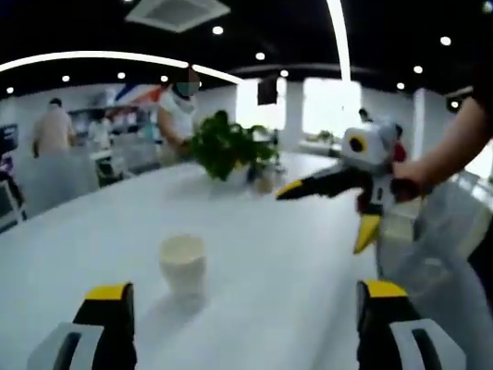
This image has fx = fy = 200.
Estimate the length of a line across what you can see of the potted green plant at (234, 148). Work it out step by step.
Real span: about 29.8 cm
Endpoints: (207, 118), (253, 169)
Span in the image = sqrt((253 - 207)^2 + (169 - 118)^2) = 69 px
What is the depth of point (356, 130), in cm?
22.4
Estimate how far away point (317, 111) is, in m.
4.50
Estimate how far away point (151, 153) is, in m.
2.41
